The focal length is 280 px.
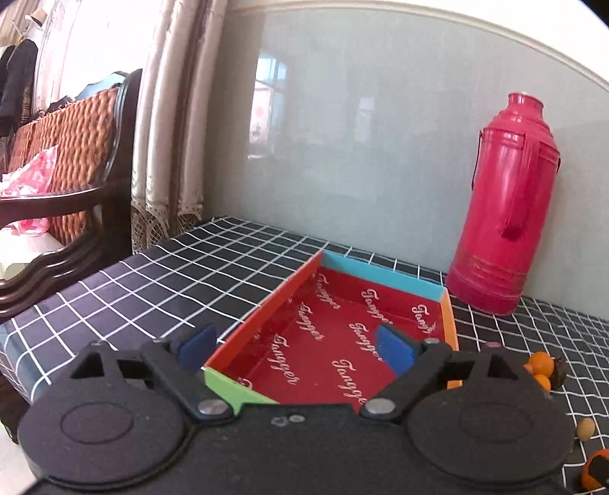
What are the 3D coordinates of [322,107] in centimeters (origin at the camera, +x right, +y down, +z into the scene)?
(4.8, -30.5, 51.7)

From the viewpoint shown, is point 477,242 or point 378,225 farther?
point 378,225

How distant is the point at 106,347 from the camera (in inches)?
3.15

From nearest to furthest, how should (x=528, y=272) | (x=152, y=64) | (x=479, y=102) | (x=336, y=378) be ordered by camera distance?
(x=336, y=378) < (x=528, y=272) < (x=479, y=102) < (x=152, y=64)

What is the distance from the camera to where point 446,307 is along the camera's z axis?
27.3 cm

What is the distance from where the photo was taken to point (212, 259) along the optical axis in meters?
0.421

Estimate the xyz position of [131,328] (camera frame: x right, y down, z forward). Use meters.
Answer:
(-0.170, 0.071, 0.246)

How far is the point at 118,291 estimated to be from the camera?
29.6 centimetres

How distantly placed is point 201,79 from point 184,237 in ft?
1.140

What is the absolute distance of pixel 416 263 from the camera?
535 mm

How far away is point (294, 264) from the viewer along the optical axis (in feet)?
1.446

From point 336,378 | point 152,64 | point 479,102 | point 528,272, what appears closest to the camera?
point 336,378

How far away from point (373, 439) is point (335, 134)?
0.557m

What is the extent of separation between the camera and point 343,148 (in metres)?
0.528

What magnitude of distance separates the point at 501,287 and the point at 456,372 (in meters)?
0.374

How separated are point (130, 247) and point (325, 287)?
573 millimetres

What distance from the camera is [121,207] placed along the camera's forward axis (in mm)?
604

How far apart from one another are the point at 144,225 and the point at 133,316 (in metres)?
0.380

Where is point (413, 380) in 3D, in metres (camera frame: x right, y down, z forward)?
(0.032, 0.035, 0.070)

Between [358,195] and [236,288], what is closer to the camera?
[236,288]

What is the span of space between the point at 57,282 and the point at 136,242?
0.229 m

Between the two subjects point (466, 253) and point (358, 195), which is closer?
point (466, 253)

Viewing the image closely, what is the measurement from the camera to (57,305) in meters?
0.240
